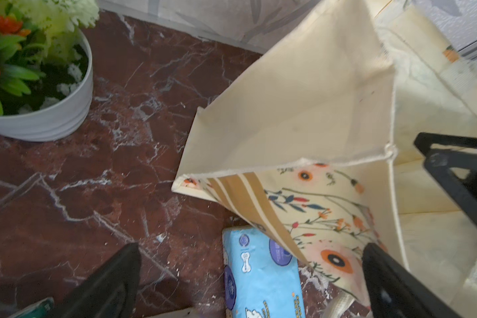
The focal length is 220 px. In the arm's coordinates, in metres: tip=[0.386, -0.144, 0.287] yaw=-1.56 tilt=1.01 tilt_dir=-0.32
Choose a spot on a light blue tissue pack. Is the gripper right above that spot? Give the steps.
Light blue tissue pack: at (264, 301)
Spot straight below the gripper: (164, 252)
Gap right in the picture ~ 0.126 m
Gap up in the picture ~ -0.054 m
Picture right, in the arm's axes = (cos(yaw), sin(yaw)) = (cos(-1.56), sin(-1.56)) = (0.011, -1.000)
Picture up, in the arm's axes = (-sin(yaw), cos(yaw)) = (1.000, 0.011)
Move = gap right * picture right + gap up * picture up = 0.126 * (0.011, -1.000) + (-0.054) * (1.000, 0.011) = (-0.053, -0.127) m
New position = tip + move = (0.386, -0.144) + (-0.053, -0.127) = (0.333, -0.271) m
Length of the move = sqrt((-0.053)**2 + (-0.127)**2) = 0.138 m
Lined up (within 0.02 m)? 0.138 >= 0.02, so no
